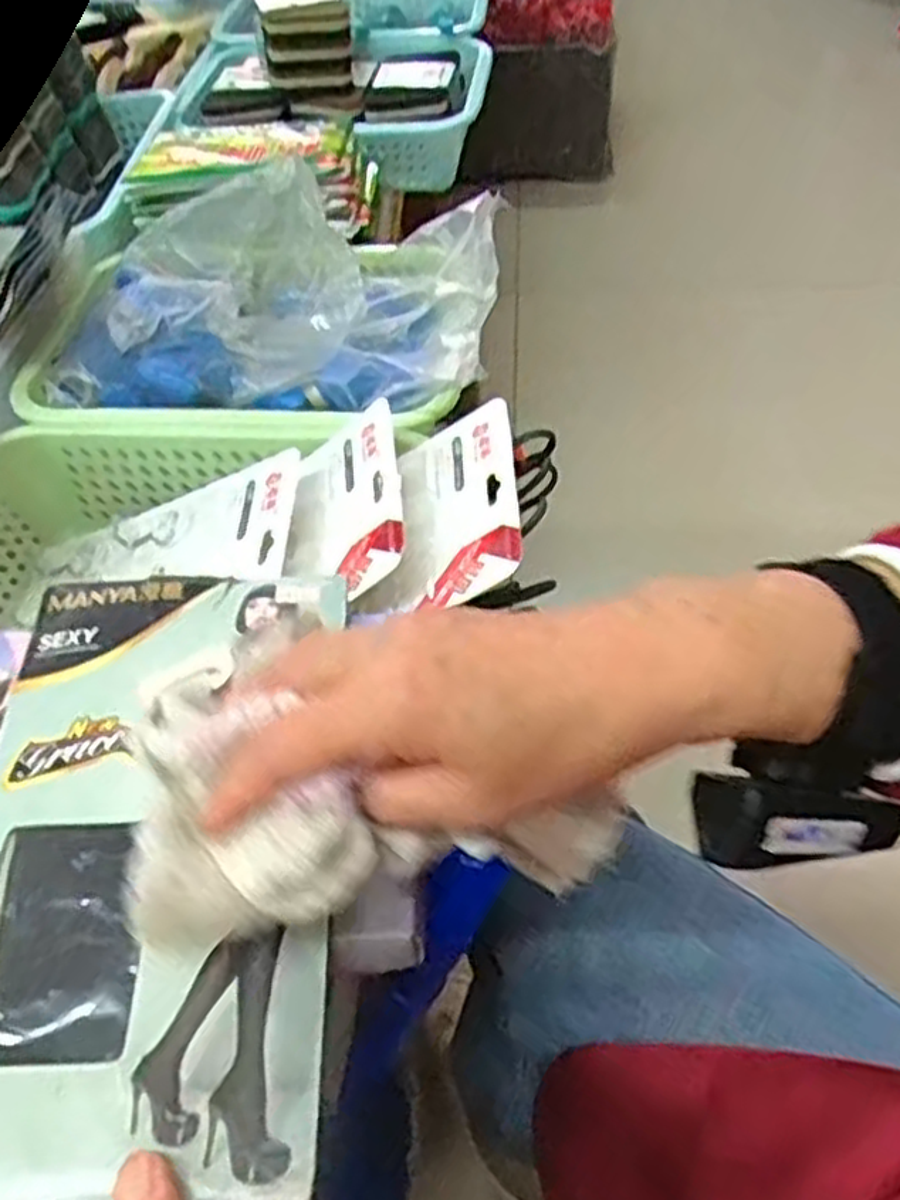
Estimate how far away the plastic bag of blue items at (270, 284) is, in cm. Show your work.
Edges: (95, 299), (492, 307)
Actual size ≈ 28.6 cm
Apparent size = √((492 - 95)² + (307 - 299)²) = 397 px
Focal length ≈ 930 px
Distance from the camera = focal length × actual size / apparent size = 930 × 28.6 / 397 = 67.0 cm
